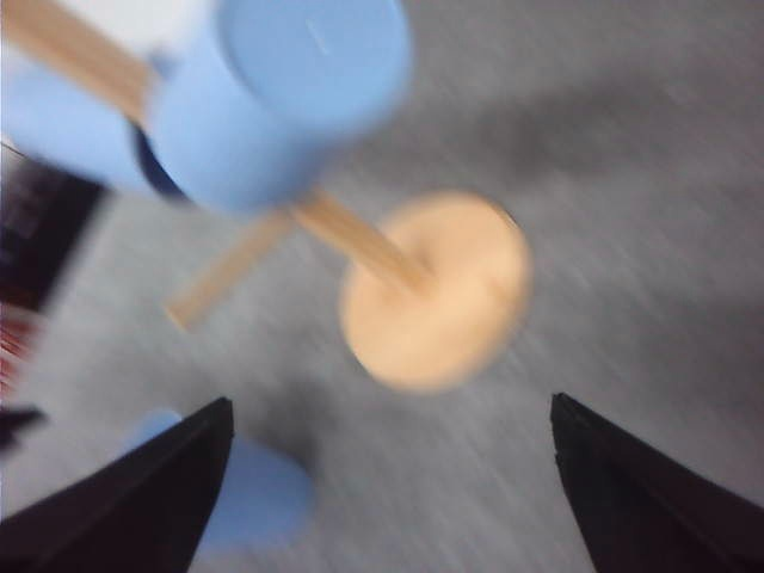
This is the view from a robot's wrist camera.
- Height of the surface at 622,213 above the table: 0.0cm.
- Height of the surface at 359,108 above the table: 21.2cm.
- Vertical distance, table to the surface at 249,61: 23.8cm.
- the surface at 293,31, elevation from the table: 23.4cm.
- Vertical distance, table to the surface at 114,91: 23.9cm.
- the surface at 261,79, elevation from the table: 23.4cm.
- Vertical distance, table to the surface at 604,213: 0.0cm.
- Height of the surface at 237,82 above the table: 23.8cm.
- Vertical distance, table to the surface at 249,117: 23.0cm.
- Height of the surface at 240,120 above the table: 23.0cm.
